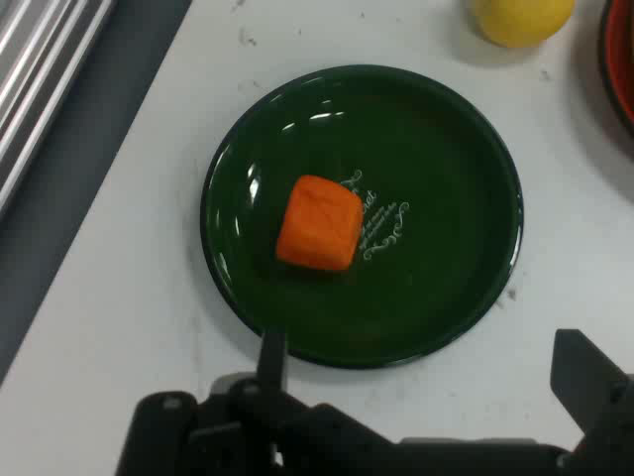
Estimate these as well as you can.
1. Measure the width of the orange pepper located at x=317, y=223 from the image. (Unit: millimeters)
53 mm
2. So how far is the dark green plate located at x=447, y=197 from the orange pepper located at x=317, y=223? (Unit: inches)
I'd say 4.2 in.
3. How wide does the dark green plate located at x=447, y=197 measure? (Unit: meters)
0.220 m, roughly.
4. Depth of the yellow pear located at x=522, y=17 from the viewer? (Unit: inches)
The yellow pear located at x=522, y=17 sits about 16.9 in away.
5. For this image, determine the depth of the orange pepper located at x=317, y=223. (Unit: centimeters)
Around 38.6 cm.
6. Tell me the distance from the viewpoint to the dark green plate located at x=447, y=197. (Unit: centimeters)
Looks like 43.3 cm.
